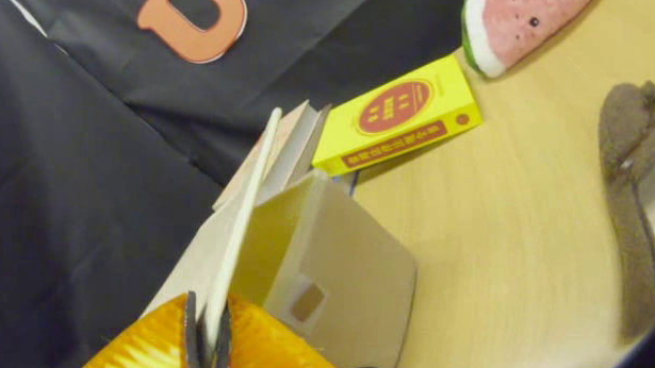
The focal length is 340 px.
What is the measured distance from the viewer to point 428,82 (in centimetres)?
52.2

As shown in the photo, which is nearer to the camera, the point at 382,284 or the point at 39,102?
the point at 382,284

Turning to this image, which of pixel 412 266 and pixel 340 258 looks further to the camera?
pixel 412 266

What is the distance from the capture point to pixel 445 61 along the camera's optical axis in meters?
0.531

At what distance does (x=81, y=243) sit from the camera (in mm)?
796

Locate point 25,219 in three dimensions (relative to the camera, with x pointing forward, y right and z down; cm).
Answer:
(68.4, -82.1, 15.8)

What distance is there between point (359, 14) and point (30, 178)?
1.034m

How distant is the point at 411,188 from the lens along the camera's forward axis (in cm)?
46.9

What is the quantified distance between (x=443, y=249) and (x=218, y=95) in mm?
821

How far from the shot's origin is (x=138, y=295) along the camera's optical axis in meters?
0.882

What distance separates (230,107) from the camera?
0.954 m

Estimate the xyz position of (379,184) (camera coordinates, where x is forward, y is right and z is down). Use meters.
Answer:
(0.537, 0.083, 0.003)

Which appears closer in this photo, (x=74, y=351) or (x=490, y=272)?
(x=490, y=272)

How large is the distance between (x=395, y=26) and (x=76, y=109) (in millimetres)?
981

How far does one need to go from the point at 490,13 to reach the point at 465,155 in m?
0.234

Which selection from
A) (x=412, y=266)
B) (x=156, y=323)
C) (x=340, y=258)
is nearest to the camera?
(x=156, y=323)

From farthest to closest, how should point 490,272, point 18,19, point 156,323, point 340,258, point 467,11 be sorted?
point 18,19 > point 467,11 > point 490,272 > point 340,258 > point 156,323

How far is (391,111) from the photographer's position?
53.6 cm

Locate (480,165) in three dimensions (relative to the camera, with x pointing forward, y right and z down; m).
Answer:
(0.391, 0.192, -0.018)

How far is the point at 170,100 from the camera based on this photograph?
951mm

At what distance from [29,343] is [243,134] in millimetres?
1035

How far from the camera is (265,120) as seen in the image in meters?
0.967

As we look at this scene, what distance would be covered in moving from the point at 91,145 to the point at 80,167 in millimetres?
92
